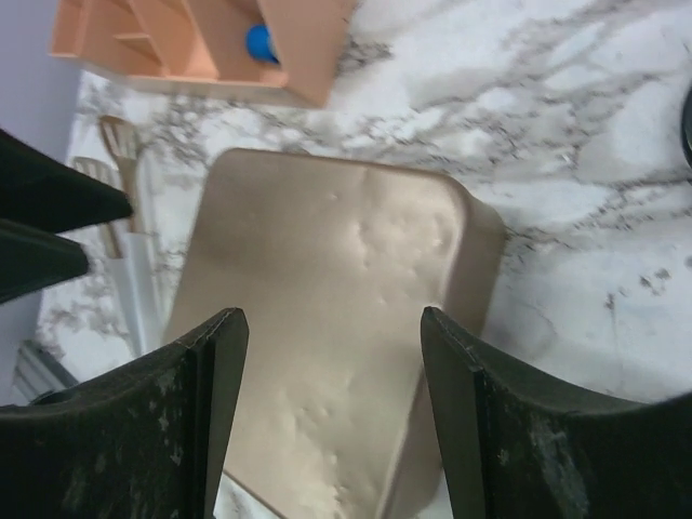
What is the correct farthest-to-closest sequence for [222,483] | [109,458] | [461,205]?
[222,483] → [461,205] → [109,458]

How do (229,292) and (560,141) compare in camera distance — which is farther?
(229,292)

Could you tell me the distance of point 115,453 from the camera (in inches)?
2.53

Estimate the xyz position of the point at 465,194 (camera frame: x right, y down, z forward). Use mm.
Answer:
(50, -29, 181)

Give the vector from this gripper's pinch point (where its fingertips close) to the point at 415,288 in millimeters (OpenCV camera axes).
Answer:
(35, -8, 36)

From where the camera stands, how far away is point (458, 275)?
178 millimetres

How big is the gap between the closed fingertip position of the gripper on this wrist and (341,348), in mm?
60

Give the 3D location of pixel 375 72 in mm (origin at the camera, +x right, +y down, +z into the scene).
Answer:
(18, -129, 288)

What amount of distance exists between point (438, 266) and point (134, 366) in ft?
0.41

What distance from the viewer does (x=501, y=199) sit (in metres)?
0.23

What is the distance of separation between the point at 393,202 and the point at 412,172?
0.02 m

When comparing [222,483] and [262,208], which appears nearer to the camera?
[262,208]

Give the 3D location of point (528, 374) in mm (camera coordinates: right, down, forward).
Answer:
(36, 22, 84)

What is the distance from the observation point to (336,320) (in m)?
0.21

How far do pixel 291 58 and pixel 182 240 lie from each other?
0.22 meters

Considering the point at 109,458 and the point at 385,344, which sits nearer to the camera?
the point at 109,458

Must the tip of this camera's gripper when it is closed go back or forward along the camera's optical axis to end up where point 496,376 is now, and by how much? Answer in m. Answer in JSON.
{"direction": "back", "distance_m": 0.066}

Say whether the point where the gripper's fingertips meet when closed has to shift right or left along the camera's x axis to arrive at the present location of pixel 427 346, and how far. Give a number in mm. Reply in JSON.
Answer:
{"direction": "right", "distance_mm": 30}

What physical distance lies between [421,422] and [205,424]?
11.0cm

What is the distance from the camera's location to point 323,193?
8.74 inches

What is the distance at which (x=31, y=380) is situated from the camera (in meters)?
0.63

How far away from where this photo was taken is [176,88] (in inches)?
15.95

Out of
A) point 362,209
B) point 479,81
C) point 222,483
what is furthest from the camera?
point 222,483

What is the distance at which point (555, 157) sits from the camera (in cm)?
21.4

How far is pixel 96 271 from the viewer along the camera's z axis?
0.53m

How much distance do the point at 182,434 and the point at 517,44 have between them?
0.807 ft

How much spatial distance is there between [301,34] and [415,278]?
19.2 centimetres
